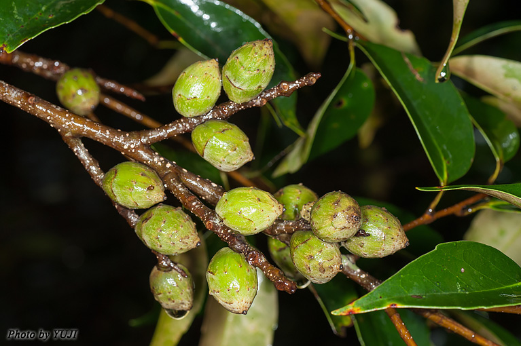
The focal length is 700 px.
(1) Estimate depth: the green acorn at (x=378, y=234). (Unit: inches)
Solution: 7
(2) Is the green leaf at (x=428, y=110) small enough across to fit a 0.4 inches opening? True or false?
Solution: false
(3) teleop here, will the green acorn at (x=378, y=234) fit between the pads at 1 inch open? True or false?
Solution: true
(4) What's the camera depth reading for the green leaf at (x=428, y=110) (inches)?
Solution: 9
